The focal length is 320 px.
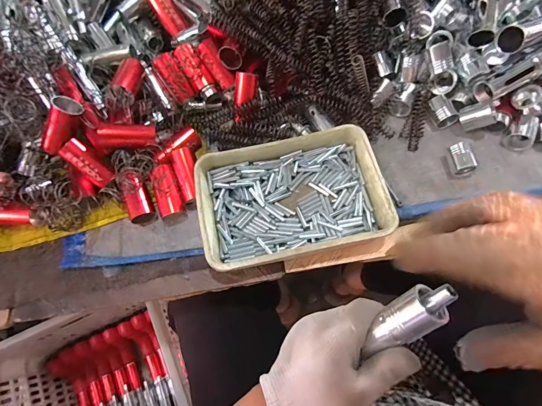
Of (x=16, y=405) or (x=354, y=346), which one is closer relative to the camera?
(x=354, y=346)

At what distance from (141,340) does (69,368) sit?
0.182 m

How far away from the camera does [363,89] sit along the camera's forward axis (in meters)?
0.397

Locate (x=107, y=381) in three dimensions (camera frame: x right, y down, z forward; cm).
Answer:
(-41.4, 45.3, 81.8)

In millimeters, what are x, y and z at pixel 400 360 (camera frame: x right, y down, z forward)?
(93, 114, 232)

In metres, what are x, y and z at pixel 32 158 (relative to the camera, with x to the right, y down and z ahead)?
(-0.296, -0.056, 0.400)

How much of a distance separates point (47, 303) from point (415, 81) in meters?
0.521

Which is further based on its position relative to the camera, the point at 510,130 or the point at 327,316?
the point at 510,130

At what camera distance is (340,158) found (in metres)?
0.397

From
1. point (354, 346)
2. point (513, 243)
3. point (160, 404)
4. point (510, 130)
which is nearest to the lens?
point (513, 243)

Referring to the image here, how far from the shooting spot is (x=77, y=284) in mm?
366

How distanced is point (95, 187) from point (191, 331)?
222 mm

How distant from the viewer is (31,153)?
0.400 m

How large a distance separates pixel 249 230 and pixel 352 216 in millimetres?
119

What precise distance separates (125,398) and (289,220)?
72.9 cm

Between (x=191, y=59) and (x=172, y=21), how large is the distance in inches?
2.74

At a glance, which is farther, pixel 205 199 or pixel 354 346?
pixel 205 199

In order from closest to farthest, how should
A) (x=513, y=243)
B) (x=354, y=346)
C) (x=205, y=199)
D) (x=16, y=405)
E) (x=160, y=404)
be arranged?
(x=513, y=243)
(x=354, y=346)
(x=205, y=199)
(x=16, y=405)
(x=160, y=404)

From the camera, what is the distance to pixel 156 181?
376 mm

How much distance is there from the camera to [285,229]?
1.197 feet

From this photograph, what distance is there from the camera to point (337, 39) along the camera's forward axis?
376 millimetres

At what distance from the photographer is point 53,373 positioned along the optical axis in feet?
2.568

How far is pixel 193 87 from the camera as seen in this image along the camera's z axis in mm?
420
